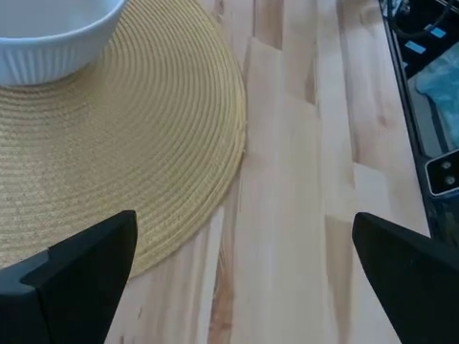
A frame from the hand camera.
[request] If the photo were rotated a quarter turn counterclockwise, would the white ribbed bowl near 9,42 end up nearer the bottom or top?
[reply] Bottom
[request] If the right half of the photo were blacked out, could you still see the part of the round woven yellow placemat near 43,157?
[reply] Yes
